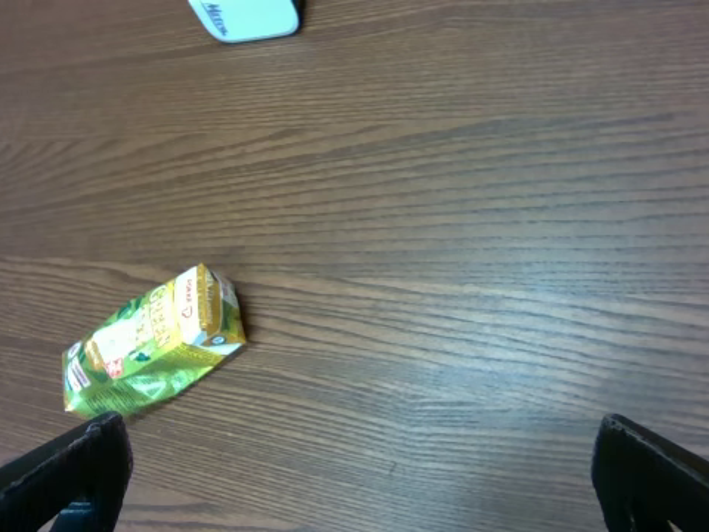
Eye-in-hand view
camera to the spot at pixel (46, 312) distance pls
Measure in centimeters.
Approximately 42.1 centimeters.

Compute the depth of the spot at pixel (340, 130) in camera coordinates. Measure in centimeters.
Approximately 37.5 centimeters.

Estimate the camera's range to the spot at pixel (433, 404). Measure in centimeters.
Approximately 30.0 centimeters.

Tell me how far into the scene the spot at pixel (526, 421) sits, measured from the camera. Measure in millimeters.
Approximately 281 millimeters.

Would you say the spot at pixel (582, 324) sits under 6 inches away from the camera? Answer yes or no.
No.

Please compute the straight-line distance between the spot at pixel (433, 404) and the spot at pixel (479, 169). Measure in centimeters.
Approximately 16.1 centimeters.

